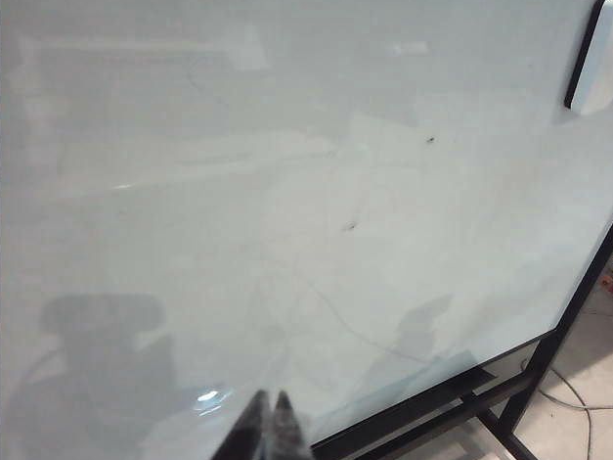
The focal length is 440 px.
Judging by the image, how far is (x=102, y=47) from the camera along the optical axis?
253mm

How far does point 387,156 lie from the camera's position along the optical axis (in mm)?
401

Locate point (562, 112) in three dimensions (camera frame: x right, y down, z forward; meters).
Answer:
(0.294, -0.135, 0.506)

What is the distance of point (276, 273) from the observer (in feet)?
1.313

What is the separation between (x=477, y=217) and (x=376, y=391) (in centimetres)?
26.6

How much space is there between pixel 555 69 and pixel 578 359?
92.4 centimetres

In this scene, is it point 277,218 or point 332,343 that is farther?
point 332,343

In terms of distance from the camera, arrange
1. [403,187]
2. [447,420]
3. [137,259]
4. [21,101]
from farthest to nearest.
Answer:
[447,420] → [403,187] → [137,259] → [21,101]

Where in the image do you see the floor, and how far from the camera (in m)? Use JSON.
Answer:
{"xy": [556, 430], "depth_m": 0.936}

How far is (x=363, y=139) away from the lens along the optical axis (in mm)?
377

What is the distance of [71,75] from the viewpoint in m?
0.253

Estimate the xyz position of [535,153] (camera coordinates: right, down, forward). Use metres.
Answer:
(0.267, -0.090, 0.516)

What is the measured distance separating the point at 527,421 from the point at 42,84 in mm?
1055

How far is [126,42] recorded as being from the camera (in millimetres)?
258

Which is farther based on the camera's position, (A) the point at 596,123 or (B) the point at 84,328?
(A) the point at 596,123

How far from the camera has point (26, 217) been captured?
276mm

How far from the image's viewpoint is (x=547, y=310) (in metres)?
0.759

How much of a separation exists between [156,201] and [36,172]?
2.85 inches
